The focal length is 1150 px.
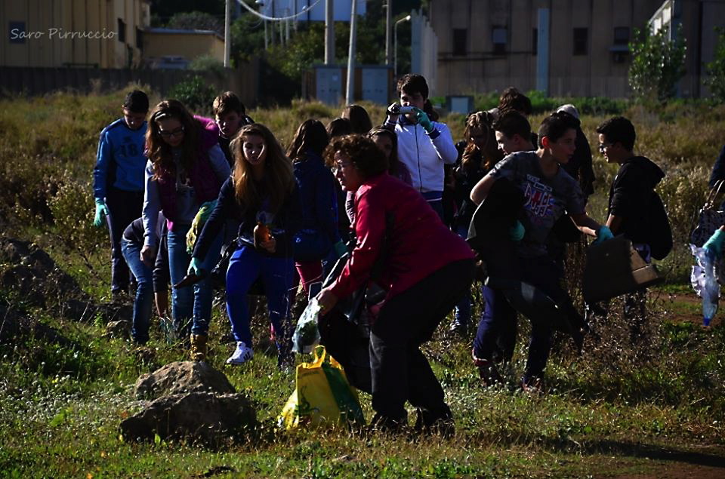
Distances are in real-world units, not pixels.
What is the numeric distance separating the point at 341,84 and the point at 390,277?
37751 mm

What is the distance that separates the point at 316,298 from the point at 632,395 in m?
2.51

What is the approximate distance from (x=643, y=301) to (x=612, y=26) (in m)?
59.0

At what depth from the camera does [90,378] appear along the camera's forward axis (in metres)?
7.59

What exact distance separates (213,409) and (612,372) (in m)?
2.82

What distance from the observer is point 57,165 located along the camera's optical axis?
60.5ft

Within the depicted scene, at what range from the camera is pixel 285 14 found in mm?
64562

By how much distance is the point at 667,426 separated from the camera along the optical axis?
21.9ft

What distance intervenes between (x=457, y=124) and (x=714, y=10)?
106ft

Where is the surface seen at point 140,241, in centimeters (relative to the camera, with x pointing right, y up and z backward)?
(-172, -1, -890)

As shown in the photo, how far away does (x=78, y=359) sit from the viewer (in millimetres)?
7789

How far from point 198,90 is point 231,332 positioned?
3233cm

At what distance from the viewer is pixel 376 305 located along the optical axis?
233 inches

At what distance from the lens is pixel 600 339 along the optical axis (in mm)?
7527

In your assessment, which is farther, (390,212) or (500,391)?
(500,391)

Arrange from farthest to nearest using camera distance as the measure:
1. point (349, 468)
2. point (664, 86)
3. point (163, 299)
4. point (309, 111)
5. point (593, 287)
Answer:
point (664, 86)
point (309, 111)
point (163, 299)
point (593, 287)
point (349, 468)

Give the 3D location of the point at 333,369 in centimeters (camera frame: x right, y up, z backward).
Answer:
(-16, -70, -618)

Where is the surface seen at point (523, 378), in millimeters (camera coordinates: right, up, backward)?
(1027, -885, -7312)

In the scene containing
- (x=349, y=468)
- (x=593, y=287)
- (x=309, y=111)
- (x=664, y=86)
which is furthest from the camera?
(x=664, y=86)

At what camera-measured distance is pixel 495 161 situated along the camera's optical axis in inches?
326

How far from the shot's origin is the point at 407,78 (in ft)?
28.3

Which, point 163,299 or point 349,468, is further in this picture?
point 163,299

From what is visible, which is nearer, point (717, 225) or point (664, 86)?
point (717, 225)
